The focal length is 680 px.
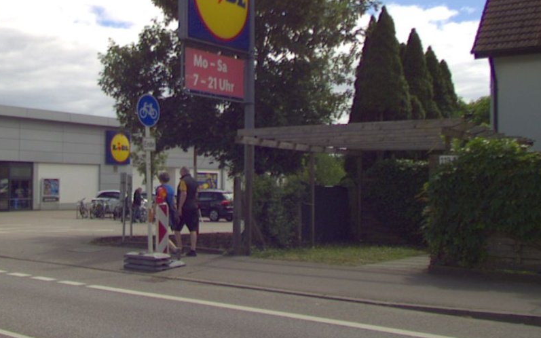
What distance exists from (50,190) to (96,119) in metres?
6.36

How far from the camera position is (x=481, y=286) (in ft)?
34.2

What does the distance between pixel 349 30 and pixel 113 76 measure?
7084mm

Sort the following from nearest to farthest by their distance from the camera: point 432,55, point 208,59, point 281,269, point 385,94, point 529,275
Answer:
point 529,275 < point 281,269 < point 208,59 < point 385,94 < point 432,55

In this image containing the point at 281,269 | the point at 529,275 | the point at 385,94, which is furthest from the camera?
the point at 385,94

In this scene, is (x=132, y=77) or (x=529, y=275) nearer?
(x=529, y=275)

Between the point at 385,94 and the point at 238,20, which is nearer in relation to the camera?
the point at 238,20

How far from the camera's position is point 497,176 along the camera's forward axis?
37.1ft

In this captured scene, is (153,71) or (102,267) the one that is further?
(153,71)

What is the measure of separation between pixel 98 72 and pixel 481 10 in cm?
1242

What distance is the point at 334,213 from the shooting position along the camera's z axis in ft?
60.6

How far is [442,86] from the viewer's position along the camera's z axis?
2167 centimetres

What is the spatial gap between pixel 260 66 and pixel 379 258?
738cm

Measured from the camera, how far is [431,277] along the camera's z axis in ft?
36.4

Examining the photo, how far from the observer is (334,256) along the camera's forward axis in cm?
1419

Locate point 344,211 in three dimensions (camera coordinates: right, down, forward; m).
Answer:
(1.93, 1.11, 18.91)

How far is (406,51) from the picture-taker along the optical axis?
21018mm

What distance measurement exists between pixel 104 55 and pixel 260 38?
4.67 meters

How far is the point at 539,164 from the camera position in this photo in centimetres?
1099

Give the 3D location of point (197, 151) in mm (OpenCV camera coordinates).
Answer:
(-2187, -531, 20120)

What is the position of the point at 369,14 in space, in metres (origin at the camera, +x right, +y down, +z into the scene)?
(2.71, -4.23, 19.80)

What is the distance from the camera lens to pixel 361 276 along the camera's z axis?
11.3 meters

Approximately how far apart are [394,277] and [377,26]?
9.69 metres
